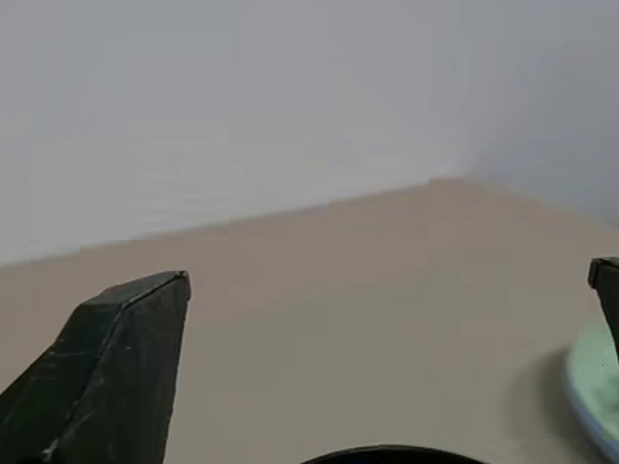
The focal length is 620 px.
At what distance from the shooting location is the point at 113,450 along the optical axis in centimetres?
6.9

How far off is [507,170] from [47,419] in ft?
2.713

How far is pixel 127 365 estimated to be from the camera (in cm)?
7.4

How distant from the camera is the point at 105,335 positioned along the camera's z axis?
2.84 inches

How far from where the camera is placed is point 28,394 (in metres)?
0.064

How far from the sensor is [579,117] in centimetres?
84.3

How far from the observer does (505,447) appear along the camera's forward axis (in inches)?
12.30

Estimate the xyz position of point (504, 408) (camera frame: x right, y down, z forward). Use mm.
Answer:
(109, 99, 341)

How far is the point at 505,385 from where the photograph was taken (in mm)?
361

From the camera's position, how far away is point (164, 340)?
0.090m

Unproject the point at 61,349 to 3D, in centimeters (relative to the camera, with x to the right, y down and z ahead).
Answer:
(-2.8, 1.3, 7.0)

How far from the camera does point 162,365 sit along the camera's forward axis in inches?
3.49

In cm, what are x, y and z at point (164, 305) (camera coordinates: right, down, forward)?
(-2.1, 1.1, 9.1)

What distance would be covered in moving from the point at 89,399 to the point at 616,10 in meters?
0.921
